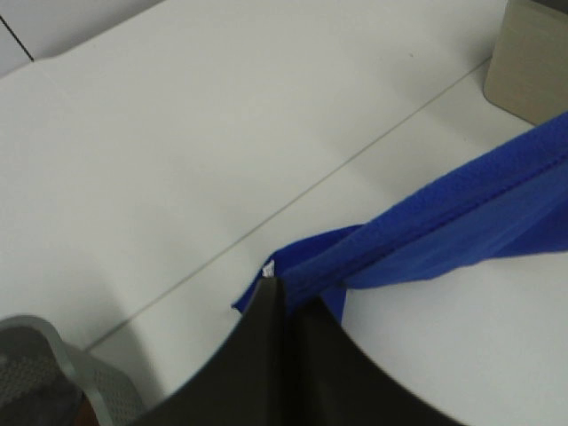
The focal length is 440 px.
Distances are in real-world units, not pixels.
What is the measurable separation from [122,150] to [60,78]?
24.0cm

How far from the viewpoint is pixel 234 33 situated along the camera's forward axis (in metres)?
0.86

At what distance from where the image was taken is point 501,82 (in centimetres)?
66.7

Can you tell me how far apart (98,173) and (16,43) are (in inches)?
13.69

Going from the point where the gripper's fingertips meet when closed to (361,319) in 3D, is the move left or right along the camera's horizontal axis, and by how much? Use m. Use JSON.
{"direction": "right", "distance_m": 0.097}

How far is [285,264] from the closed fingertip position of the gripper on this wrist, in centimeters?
46.8

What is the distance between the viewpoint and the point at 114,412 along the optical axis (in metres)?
0.37

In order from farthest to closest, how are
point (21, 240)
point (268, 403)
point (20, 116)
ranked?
point (20, 116) → point (21, 240) → point (268, 403)

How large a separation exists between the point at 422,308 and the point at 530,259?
6.08 inches

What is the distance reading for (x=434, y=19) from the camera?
0.81 m

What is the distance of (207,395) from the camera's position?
0.217 ft

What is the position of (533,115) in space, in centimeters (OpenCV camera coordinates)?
(37.8, -11.7, 66.5)

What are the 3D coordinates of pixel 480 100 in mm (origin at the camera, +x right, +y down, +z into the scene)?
(315, -148, 702)

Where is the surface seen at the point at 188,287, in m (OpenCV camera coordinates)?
(-0.124, 0.125, 0.582)

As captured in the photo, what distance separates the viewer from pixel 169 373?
0.53 meters

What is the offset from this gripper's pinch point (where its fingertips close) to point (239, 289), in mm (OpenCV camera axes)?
(-56, 94, 453)

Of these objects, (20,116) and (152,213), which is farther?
(20,116)

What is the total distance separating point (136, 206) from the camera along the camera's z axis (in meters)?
0.66

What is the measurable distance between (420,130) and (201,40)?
1.496ft

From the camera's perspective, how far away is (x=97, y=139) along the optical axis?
74.0 cm

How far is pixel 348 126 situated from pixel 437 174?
0.517ft

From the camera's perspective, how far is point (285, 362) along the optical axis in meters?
0.10

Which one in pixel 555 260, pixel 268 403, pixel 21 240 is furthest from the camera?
pixel 21 240

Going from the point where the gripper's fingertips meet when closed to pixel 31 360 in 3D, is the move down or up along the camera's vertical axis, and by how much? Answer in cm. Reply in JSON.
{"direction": "down", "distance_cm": 13.3}

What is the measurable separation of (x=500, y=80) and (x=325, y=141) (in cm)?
27.7

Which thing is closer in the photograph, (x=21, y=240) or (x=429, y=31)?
(x=21, y=240)
